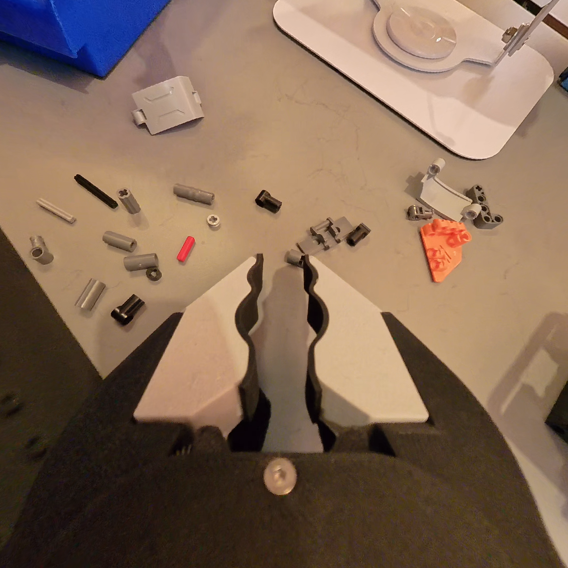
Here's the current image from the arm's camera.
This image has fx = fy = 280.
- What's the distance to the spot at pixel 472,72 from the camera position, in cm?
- ~24.2 cm
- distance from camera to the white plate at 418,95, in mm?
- ~226 mm
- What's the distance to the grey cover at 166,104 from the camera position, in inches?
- ~7.1 in
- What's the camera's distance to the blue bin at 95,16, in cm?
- ~17.2 cm
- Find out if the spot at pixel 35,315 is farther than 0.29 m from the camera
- Nope
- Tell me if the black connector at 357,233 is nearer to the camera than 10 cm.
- Nope
